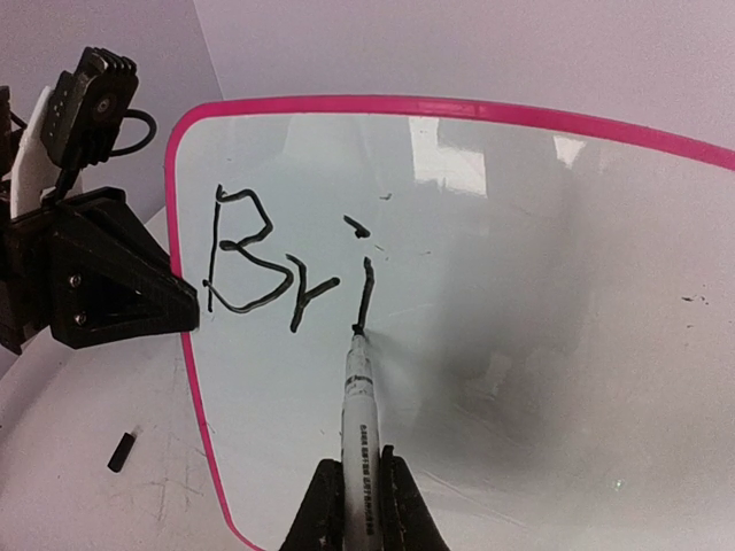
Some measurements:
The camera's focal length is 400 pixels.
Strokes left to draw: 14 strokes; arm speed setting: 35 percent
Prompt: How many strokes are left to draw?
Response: 14 strokes

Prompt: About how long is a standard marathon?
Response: A standard marathon is about 42 kilometres, or roughly 26 miles, long.

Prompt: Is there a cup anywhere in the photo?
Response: No, there is no cup in the photo.

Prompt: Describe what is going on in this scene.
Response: A gripper is holding a white pen with its tip against a white board, where the letters "Bri" have been written in black. Another black gripper is at the left edge of the board, and a small black object lies at the lower left.

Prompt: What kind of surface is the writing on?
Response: The writing is on a glossy whiteboard with a pink edge.

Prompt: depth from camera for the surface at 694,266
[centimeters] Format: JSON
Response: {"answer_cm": 8.7}

